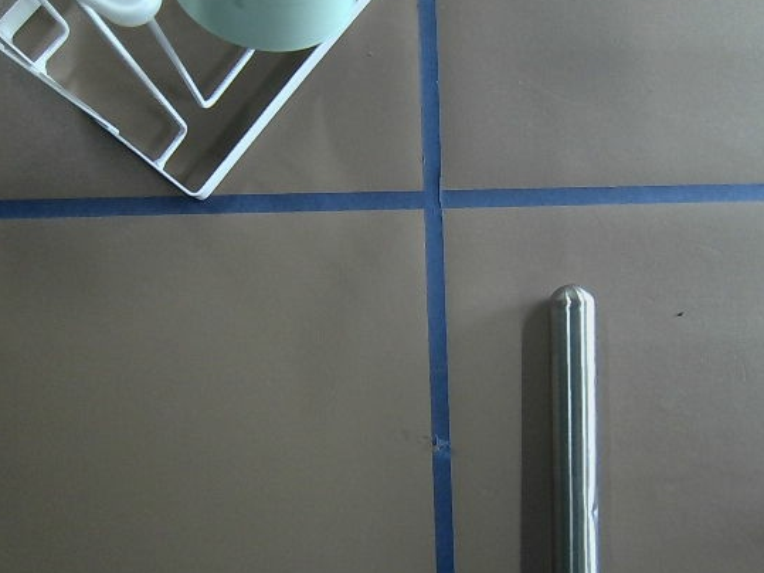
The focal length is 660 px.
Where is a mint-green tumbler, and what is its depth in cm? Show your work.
Pixel: (261, 9)
Opposite edges: (184, 9), (352, 9)
Size in pixels = 352 − 184 = 168 px
True size ≈ 6.4 cm
Depth = focal length × true size / size in pixels = 660 × 6.4 / 168 = 25.1 cm
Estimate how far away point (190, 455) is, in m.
0.346
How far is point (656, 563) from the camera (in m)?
0.365
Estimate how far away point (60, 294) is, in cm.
34.1
